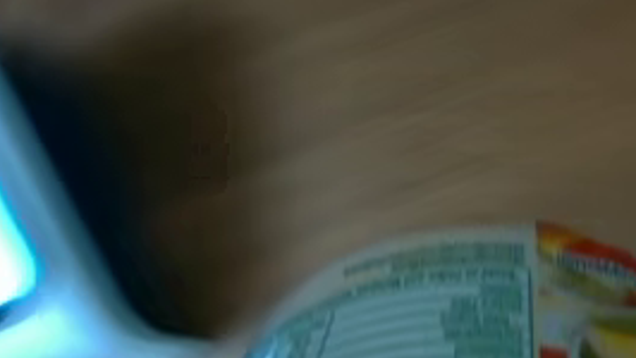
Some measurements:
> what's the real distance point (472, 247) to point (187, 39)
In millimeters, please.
About 220 millimeters, straight-line.
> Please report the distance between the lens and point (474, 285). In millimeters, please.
80 millimeters, roughly.
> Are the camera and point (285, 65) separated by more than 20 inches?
nope
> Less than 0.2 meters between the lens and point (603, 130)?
nope
